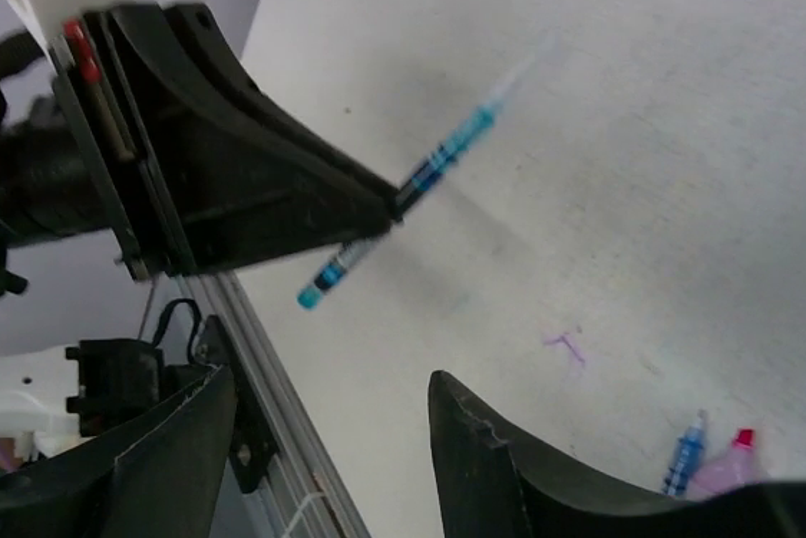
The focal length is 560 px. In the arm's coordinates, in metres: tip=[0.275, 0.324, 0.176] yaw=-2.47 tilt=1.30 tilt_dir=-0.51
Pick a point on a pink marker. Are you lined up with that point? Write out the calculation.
Pink marker: at (732, 469)
Going straight down, the gripper lands at: (636, 406)
Gap right in the image ~ 0.036 m
Gap up in the image ~ -0.025 m
Image right, in the arm's axes = (cos(yaw), sin(yaw)) = (cos(-2.47), sin(-2.47)) = (-0.783, -0.622)
Image up, in the arm's axes = (-sin(yaw), cos(yaw)) = (0.622, -0.783)
Move = gap right * image right + gap up * image up = 0.036 * (-0.783, -0.622) + (-0.025) * (0.622, -0.783) = (-0.044, -0.003) m
Target = tip + move = (0.275, 0.324) + (-0.044, -0.003) = (0.231, 0.321) m
Distance to move = sqrt((-0.044)**2 + (-0.003)**2) = 0.044 m
Lined up (within 0.02 m)? 0.044 >= 0.02, so no
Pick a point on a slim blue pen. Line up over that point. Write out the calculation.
Slim blue pen: at (466, 135)
Going straight down, the gripper lands at: (636, 406)
Gap right in the image ~ 0.010 m (as if seen from straight overhead; perspective puts the point's pixel left of the landing spot)
Gap up in the image ~ 0.084 m
Image right, in the arm's axes = (cos(yaw), sin(yaw)) = (cos(-2.47), sin(-2.47)) = (-0.783, -0.622)
Image up, in the arm's axes = (-sin(yaw), cos(yaw)) = (0.622, -0.783)
Move = gap right * image right + gap up * image up = 0.010 * (-0.783, -0.622) + 0.084 * (0.622, -0.783) = (0.044, -0.072) m
Target = tip + move = (0.275, 0.324) + (0.044, -0.072) = (0.319, 0.252) m
Distance to move = sqrt(0.044**2 + (-0.072)**2) = 0.084 m
Already lined up (within 0.02 m)? 0.084 >= 0.02, so no
